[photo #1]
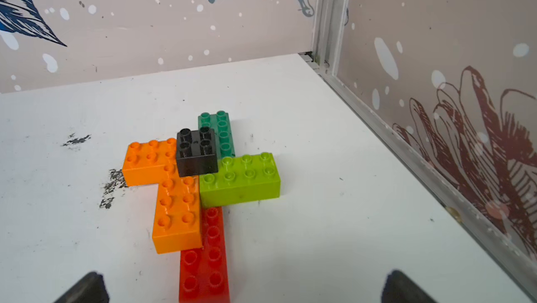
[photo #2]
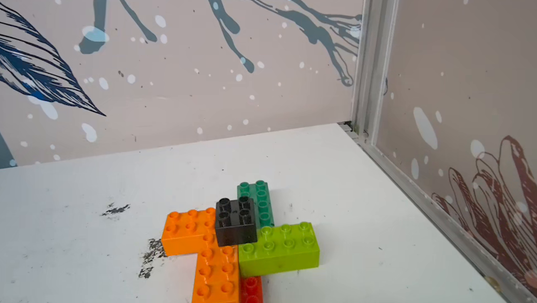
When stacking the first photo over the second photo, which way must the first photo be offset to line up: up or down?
Down
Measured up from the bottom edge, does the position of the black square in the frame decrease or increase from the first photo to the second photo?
Decrease
